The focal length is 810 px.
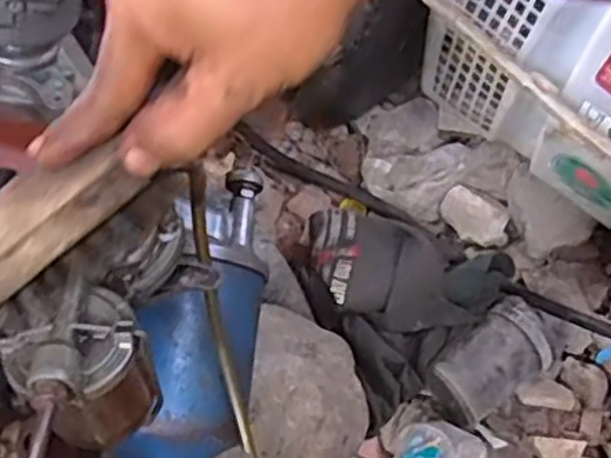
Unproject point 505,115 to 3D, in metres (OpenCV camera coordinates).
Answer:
(0.207, -0.117, 0.826)

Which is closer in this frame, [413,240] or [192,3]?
[192,3]

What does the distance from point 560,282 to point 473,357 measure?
170mm

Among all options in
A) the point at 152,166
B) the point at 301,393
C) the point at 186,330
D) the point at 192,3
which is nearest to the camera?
the point at 192,3

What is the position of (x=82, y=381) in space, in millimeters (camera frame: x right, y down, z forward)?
(-90, 61, 330)

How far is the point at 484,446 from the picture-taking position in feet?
2.551

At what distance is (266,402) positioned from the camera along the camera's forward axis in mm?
591

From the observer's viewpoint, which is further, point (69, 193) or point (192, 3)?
point (69, 193)

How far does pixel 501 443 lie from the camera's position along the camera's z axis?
78.7cm

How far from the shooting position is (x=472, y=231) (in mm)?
898

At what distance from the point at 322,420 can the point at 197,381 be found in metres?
0.128

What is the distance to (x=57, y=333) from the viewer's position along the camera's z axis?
33.6 cm

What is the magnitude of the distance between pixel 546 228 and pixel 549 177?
0.194ft

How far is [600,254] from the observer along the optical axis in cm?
90.1

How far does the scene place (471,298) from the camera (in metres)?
0.807

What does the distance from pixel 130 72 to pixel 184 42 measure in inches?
0.95

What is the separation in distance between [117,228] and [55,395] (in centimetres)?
7.0

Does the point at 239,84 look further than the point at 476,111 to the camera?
No

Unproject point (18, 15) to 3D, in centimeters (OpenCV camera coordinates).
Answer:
(-13.6, -10.1, 39.3)

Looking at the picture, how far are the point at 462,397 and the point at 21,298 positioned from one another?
1.693 feet

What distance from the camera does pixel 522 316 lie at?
30.37 inches

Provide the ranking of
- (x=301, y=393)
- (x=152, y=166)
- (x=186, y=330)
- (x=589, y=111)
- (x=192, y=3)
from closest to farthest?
(x=192, y=3) < (x=152, y=166) < (x=186, y=330) < (x=301, y=393) < (x=589, y=111)

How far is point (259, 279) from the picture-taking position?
1.794 ft
